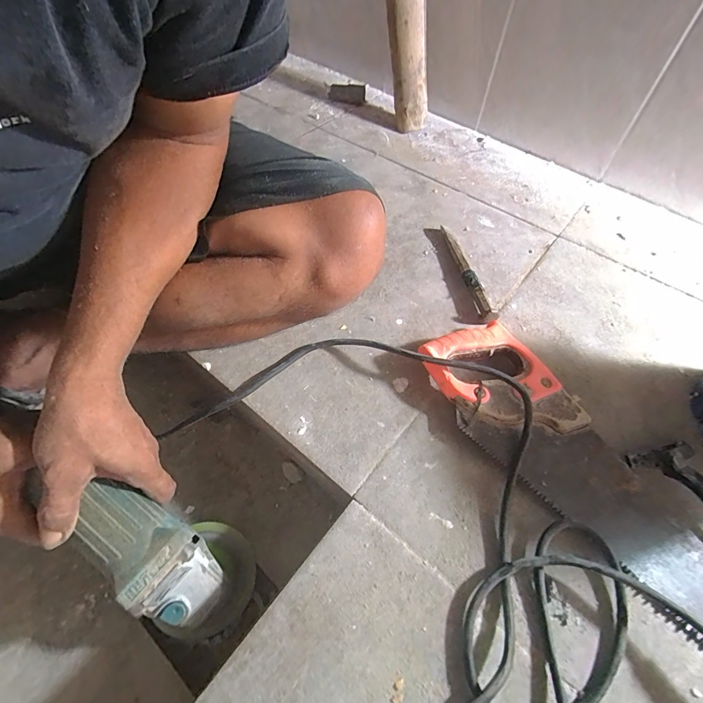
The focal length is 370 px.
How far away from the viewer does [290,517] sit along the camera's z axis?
42.1 cm

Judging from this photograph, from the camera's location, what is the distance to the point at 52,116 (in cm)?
18.9

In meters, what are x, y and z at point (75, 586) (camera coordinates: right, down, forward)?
(-0.280, 0.239, 0.375)

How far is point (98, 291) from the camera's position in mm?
292

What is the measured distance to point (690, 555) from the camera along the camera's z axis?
1.051ft

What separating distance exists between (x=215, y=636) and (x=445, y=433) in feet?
0.999

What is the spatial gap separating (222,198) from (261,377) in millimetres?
182

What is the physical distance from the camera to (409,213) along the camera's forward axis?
23.52 inches

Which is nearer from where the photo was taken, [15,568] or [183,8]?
[183,8]

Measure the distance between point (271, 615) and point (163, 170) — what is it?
0.365m

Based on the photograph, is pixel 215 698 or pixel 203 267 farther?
pixel 203 267

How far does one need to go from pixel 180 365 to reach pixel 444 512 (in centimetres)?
40.4

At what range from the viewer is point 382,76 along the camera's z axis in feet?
2.690

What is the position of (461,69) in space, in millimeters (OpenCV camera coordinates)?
(215, -551, 721)

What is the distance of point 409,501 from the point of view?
1.135 feet

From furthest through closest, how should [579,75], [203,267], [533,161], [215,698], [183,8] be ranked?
[533,161], [579,75], [203,267], [215,698], [183,8]

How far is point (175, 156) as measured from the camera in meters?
0.297

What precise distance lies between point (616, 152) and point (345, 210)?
1.879ft

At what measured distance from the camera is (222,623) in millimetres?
370

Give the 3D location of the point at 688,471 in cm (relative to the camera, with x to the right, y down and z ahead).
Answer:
(31.6, 11.3, 34.7)

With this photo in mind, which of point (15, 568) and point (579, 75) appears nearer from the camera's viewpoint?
point (15, 568)

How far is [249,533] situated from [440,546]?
21.2cm

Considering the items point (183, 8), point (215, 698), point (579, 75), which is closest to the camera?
point (183, 8)
